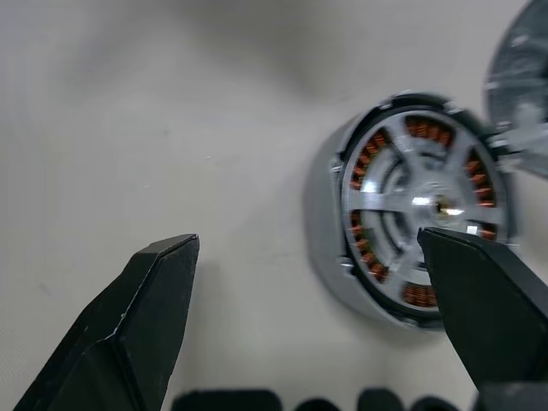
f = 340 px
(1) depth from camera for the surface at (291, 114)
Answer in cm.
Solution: It's roughly 15.7 centimetres from the lens.
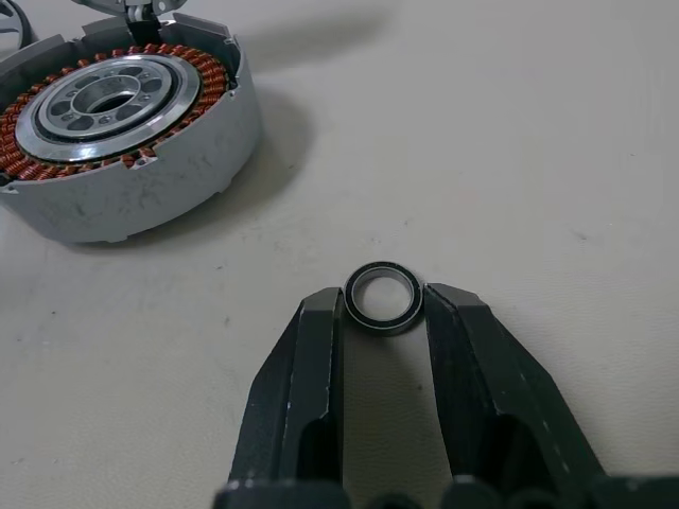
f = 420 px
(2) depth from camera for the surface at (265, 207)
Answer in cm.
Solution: It's roughly 13.3 centimetres from the lens.
